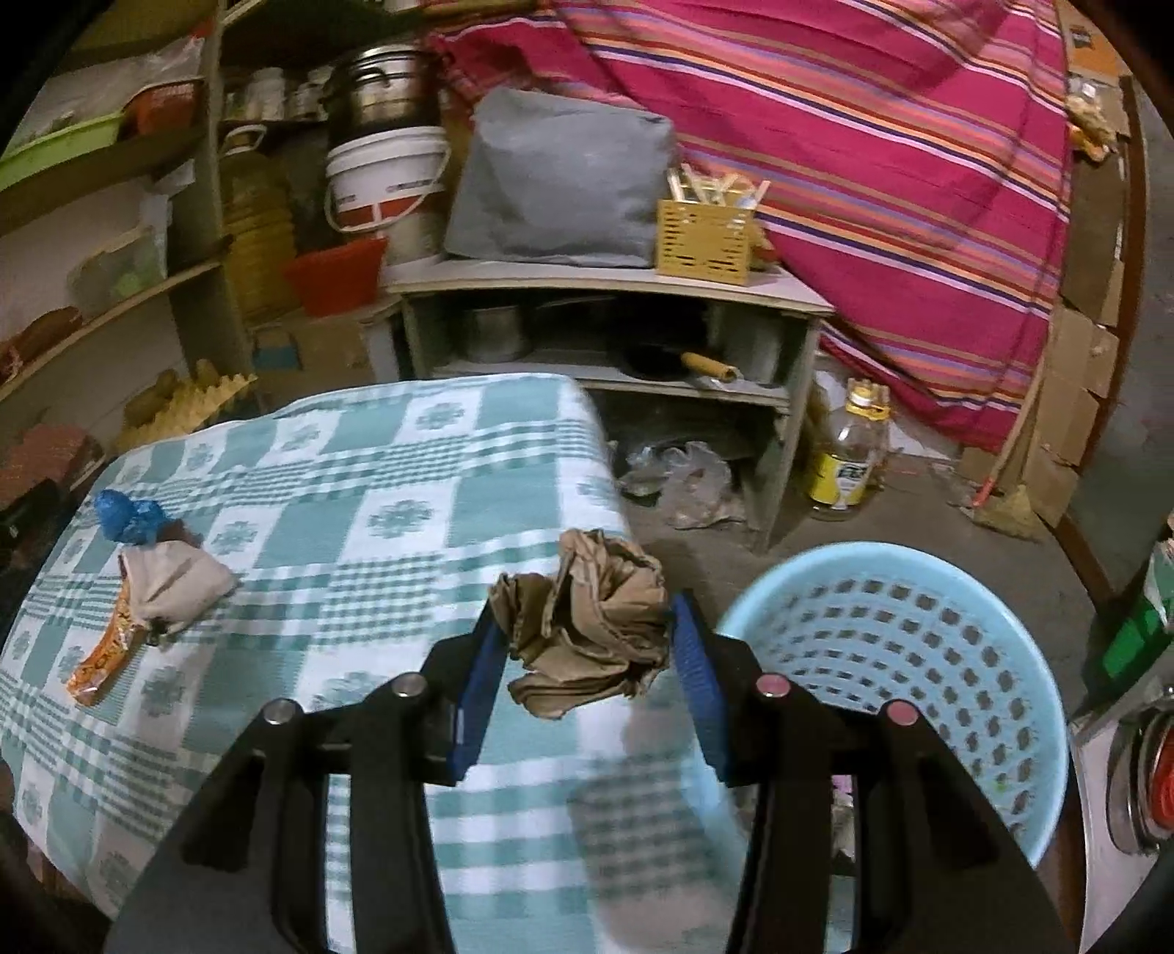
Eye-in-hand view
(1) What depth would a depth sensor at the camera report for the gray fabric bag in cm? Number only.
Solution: 65.8
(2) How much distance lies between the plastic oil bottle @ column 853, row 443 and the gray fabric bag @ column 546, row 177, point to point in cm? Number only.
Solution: 86.1
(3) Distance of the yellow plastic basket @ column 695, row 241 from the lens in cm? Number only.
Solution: 63.6
